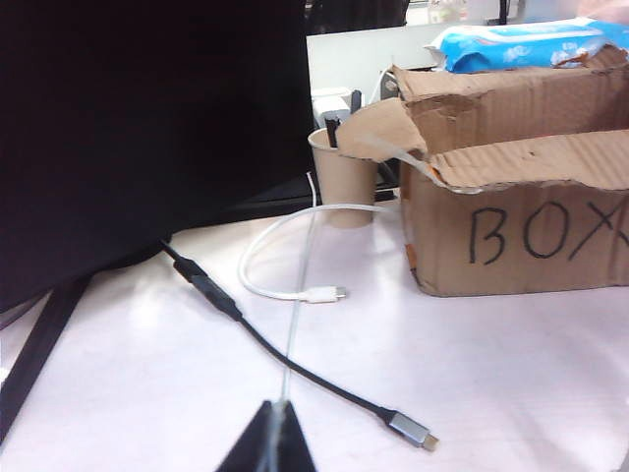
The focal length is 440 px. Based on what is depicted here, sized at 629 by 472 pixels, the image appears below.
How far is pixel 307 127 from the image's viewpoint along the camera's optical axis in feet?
1.56

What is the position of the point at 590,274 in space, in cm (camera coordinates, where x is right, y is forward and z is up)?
(21.3, 35.7, -3.0)

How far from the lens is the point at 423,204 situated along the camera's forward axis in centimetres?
33.6

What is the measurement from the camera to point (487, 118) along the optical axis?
38.9cm

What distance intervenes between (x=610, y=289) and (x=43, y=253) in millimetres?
445

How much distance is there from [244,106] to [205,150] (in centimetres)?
5.4

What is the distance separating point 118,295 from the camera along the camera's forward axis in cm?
39.8

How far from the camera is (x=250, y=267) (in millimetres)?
423

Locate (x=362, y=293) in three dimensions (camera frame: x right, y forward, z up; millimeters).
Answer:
(33, 377, -48)

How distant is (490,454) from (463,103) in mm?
272

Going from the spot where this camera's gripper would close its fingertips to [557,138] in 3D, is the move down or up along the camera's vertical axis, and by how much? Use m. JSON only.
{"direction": "up", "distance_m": 0.101}

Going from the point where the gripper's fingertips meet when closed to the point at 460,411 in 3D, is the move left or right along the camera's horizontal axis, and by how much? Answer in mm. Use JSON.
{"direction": "right", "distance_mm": 92}

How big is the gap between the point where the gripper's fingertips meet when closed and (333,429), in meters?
0.19

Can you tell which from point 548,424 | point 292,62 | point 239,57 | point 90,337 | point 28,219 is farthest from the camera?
point 292,62

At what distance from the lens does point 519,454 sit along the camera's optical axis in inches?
9.61

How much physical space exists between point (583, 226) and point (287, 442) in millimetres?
327

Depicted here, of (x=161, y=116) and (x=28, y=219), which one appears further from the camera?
(x=161, y=116)

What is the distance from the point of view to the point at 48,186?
12.63 inches

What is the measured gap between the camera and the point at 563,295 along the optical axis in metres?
0.36

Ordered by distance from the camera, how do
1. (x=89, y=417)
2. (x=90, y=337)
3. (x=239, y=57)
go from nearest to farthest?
1. (x=89, y=417)
2. (x=90, y=337)
3. (x=239, y=57)

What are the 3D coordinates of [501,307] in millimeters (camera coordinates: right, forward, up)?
(140, 352, -55)

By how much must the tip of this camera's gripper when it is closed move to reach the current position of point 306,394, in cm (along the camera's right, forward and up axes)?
(-0.2, 19.4, -6.4)

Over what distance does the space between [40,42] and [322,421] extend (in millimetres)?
296

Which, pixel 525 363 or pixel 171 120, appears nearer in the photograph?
pixel 525 363

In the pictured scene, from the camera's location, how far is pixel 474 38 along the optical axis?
0.46 m

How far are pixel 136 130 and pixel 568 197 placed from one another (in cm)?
32.9
